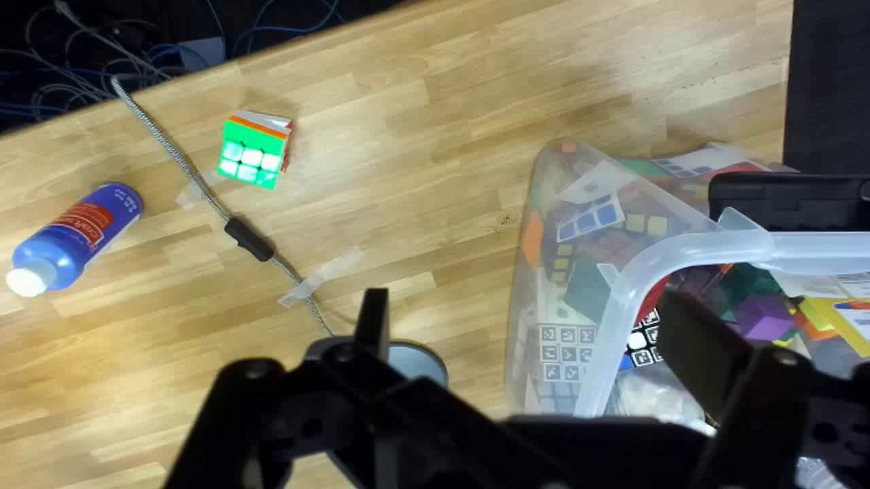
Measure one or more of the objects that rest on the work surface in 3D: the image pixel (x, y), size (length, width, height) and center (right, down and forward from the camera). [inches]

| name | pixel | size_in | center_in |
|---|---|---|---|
| blue glue bottle | [56, 255] | [1.8, 1.7, 6.4] | [-13.0, -0.6, 18.7] |
| green Rubik's cube | [254, 149] | [2.5, 2.4, 2.2] | [-6.9, -4.0, 19.7] |

